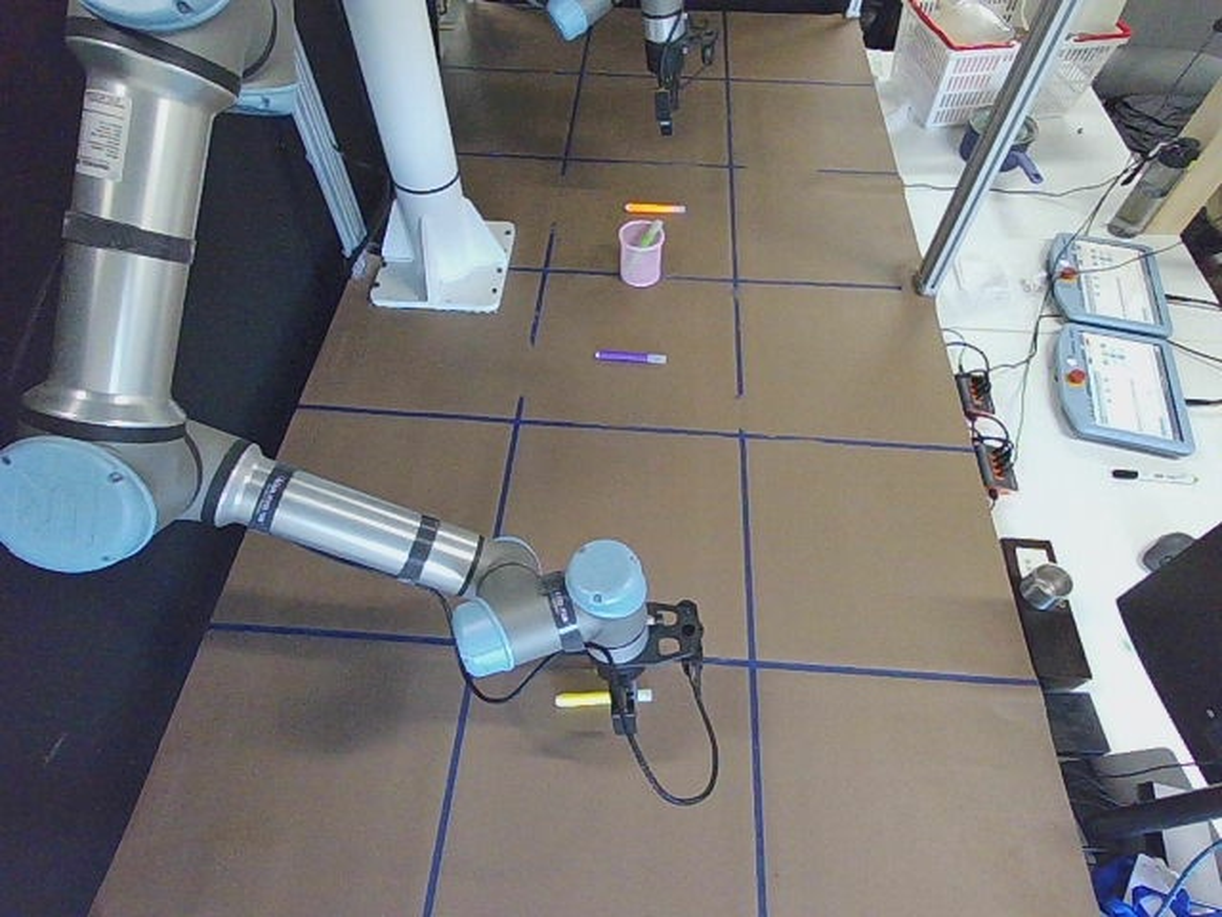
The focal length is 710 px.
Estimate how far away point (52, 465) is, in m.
0.539
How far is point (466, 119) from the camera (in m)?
1.806
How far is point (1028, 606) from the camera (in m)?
1.080
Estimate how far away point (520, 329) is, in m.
1.386
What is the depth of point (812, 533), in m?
1.128
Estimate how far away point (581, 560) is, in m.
0.691
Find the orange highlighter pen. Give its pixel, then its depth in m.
(632, 207), 1.599 m
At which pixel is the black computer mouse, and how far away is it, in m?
(1161, 549), 1.199 m
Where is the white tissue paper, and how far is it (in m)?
(970, 272), 1.625 m
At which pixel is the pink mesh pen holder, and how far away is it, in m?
(642, 268), 1.439 m
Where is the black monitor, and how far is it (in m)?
(1171, 616), 0.915 m
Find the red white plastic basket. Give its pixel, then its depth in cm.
(959, 62), 180.5 cm
